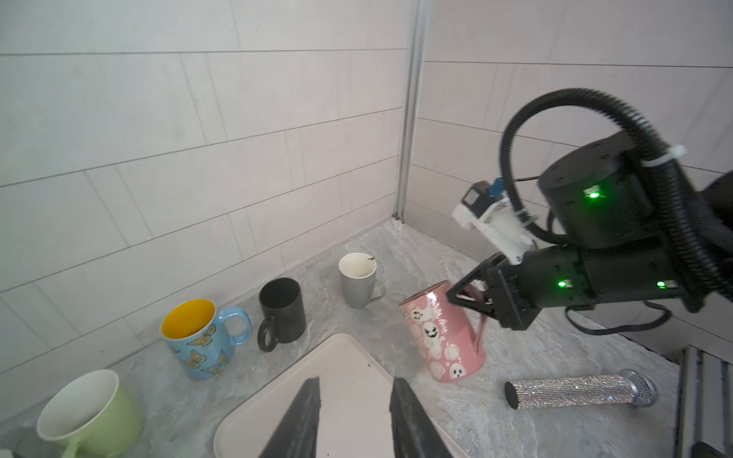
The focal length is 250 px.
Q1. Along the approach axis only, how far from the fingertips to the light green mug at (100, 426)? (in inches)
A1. 5.4 in

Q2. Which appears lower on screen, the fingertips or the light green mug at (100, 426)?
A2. The light green mug at (100, 426)

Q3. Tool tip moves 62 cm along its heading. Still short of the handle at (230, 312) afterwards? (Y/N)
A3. N

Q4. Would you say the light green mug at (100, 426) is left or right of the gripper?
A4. Left

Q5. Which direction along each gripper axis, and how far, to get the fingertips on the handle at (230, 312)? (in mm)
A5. Left: 217 mm / down: 219 mm / forward: 299 mm

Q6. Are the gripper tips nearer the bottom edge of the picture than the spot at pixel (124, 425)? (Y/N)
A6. N

